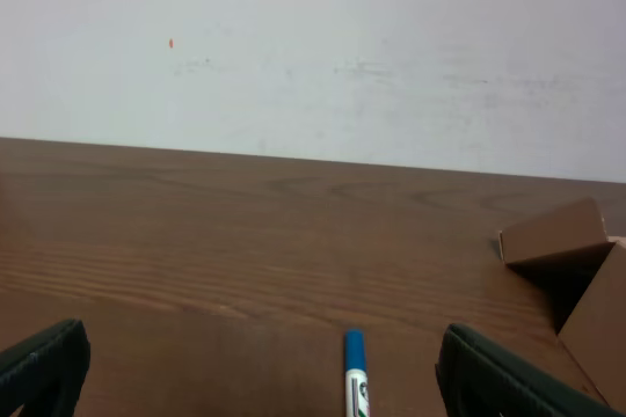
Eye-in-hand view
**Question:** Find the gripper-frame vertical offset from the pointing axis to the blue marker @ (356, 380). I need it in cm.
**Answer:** down by 14.8 cm

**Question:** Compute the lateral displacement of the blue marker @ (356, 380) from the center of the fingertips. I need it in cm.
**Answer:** right by 6.7 cm

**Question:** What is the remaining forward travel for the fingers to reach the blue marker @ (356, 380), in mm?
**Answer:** around 110 mm

